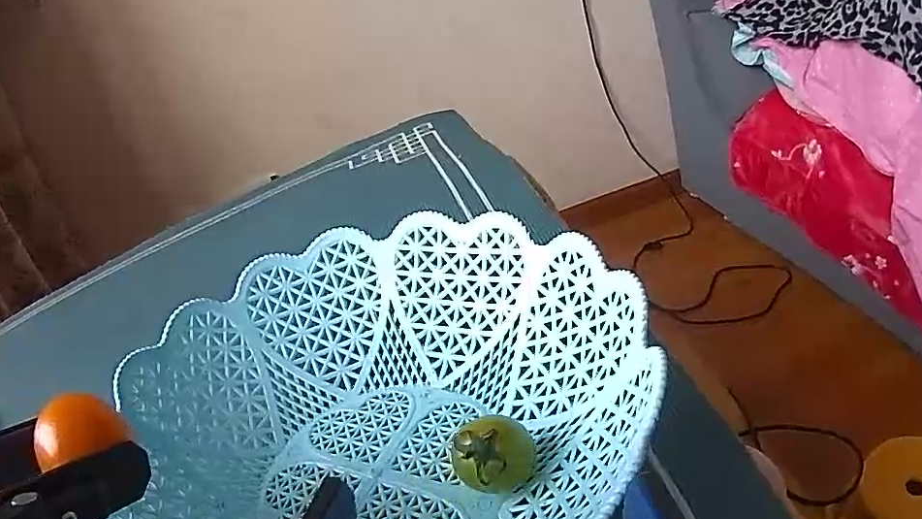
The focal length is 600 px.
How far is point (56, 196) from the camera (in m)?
1.242
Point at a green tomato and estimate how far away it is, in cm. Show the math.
Location: (492, 454)
Opposite edges: (451, 454), (536, 454)
Size in the image = 536 - 451 = 85 px
Physical size ≈ 2.9 cm
Depth = focal length * physical size / size in the image = 600 * 2.9 / 85 = 20.5 cm
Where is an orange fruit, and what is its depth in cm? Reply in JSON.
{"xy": [79, 430], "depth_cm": 14.9}
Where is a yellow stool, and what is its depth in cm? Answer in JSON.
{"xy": [908, 505], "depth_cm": 66.7}
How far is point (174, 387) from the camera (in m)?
0.232
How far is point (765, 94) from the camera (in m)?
1.276
